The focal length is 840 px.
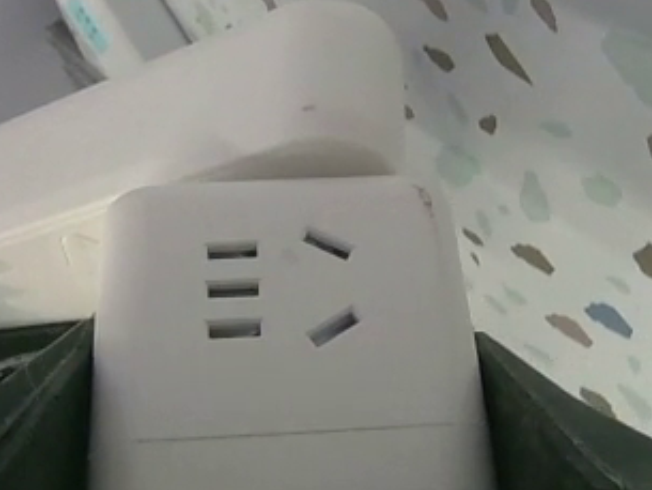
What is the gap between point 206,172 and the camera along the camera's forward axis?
0.137 metres

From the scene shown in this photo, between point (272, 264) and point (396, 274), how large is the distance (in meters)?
0.018

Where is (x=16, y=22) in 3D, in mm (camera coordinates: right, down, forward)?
(-253, -181, 673)

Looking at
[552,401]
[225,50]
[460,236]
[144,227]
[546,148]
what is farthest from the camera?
[460,236]

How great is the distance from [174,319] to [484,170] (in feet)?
0.586

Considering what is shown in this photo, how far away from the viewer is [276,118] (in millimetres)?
133

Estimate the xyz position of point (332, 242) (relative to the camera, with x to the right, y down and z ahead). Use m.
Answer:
(0.001, 0.000, 0.125)

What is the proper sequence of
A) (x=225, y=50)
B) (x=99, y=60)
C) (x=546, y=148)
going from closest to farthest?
(x=225, y=50), (x=546, y=148), (x=99, y=60)

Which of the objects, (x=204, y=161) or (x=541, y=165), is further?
(x=541, y=165)

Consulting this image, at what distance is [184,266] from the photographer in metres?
0.122

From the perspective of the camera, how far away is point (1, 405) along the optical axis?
100 mm

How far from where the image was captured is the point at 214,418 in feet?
0.364

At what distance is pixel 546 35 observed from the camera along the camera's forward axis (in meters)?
0.213

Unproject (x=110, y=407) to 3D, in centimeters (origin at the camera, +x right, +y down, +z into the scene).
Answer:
(-2.9, 2.2, 11.2)

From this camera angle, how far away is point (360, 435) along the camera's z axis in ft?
0.361

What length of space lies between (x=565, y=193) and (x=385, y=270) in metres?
0.142

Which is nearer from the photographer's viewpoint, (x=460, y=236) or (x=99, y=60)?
(x=460, y=236)

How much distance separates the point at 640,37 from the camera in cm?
18.8

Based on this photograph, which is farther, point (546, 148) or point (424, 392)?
point (546, 148)

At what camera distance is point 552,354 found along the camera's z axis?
0.320 m

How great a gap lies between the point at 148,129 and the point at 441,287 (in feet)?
0.197

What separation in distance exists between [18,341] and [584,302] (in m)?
0.178
